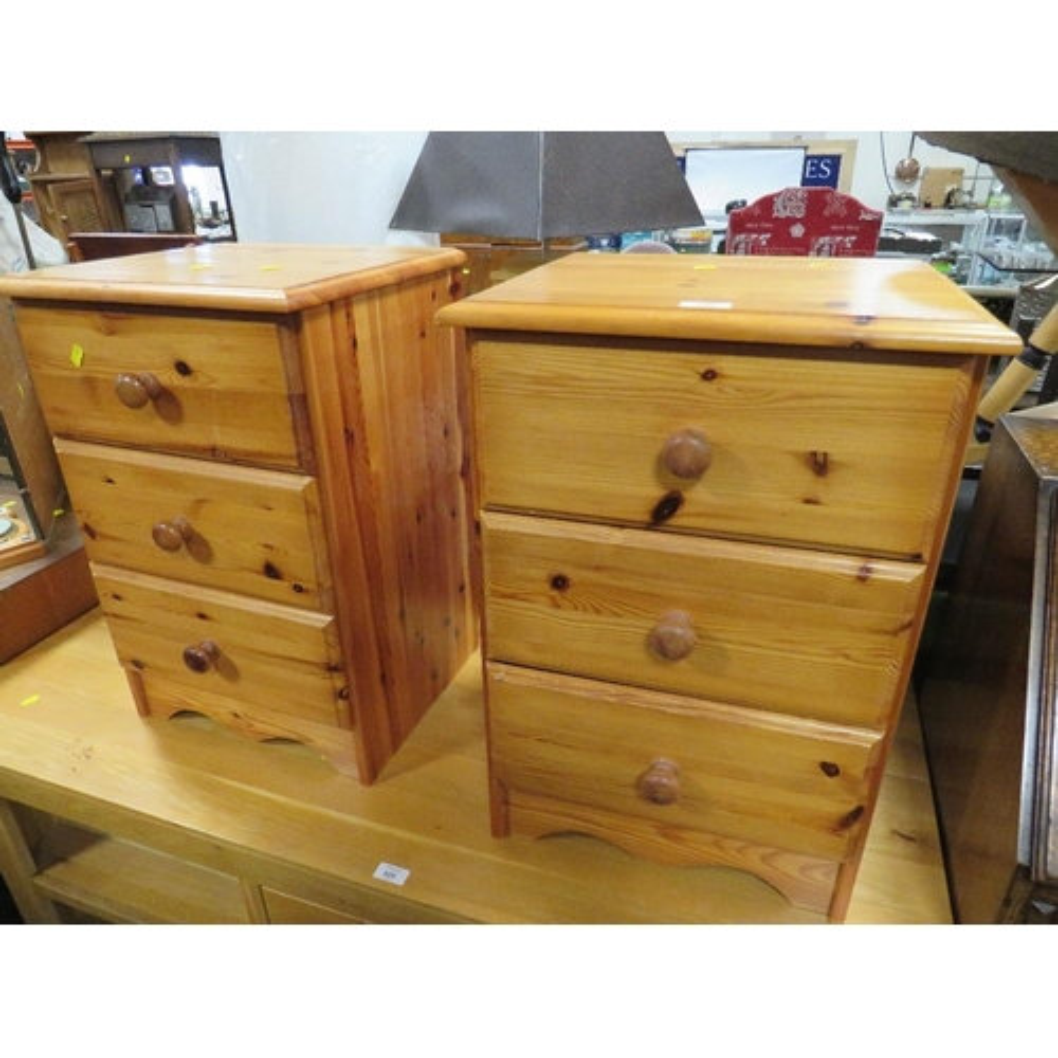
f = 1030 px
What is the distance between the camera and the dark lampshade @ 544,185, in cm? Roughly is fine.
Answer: The depth is 123 centimeters.
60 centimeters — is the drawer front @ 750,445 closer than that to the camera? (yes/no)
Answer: no
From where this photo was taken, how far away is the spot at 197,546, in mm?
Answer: Its depth is about 1075 millimeters.
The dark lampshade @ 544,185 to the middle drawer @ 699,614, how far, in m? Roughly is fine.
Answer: Estimated: 0.61 meters.
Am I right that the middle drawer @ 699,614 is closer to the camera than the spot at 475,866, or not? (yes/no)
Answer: yes
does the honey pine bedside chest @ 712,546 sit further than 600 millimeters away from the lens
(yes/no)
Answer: yes
